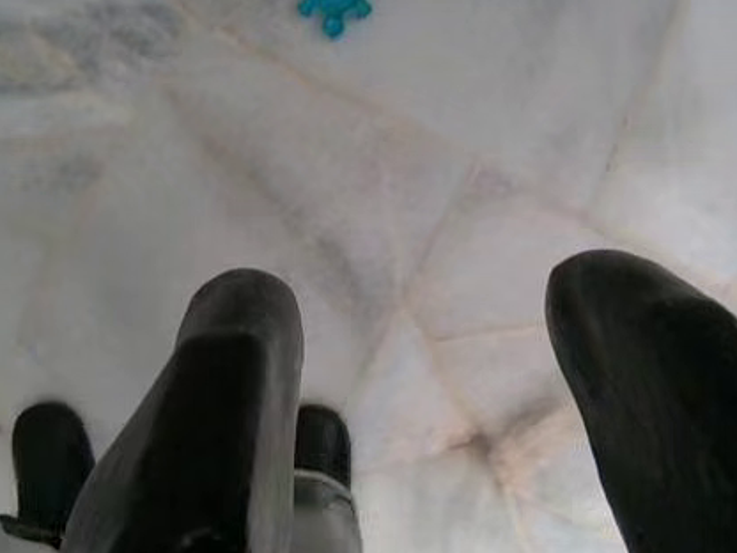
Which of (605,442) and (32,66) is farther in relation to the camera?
(32,66)

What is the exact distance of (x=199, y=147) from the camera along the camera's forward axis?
64.4 centimetres

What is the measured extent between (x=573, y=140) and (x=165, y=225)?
37.3 cm

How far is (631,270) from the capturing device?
0.09m

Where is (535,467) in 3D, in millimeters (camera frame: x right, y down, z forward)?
(147, 169, 631)

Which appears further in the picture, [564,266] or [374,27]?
[374,27]

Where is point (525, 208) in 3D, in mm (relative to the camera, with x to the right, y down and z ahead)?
(138, -59, 634)

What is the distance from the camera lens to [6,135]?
0.65m

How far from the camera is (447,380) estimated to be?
63.4 cm

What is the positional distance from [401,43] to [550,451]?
38.5 cm

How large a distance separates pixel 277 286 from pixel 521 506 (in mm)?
586

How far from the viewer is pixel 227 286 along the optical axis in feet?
0.33

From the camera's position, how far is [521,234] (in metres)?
0.63

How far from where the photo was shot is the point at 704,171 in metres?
0.63

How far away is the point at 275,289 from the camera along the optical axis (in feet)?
0.33

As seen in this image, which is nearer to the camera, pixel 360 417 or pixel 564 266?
pixel 564 266

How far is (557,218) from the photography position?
0.63 m

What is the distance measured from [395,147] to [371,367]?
0.20m

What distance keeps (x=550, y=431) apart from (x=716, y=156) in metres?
0.28

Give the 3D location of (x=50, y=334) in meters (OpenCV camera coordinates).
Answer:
(-0.294, 0.054, 0.647)

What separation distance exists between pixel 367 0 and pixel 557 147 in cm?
21.3
